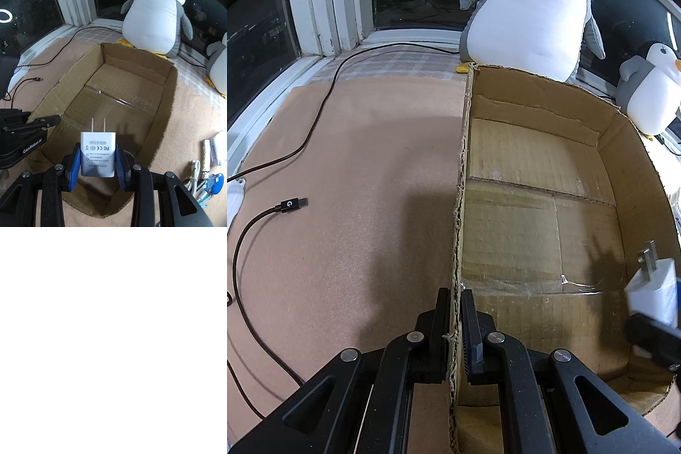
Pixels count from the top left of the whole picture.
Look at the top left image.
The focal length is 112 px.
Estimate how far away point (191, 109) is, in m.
0.18
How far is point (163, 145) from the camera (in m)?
0.17
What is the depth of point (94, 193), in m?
0.15
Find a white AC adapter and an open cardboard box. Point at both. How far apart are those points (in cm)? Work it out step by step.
White AC adapter: at (97, 152), depth ≈ 10.8 cm
Open cardboard box: at (165, 107), depth ≈ 14.8 cm
Gap across the image ≈ 11.5 cm
Depth gap = 14.8 - 10.8 = 4.0 cm
Straight-line distance = √(gap across the image² + depth gap²) = √(11.5² + 4.0²) = 12.2 cm
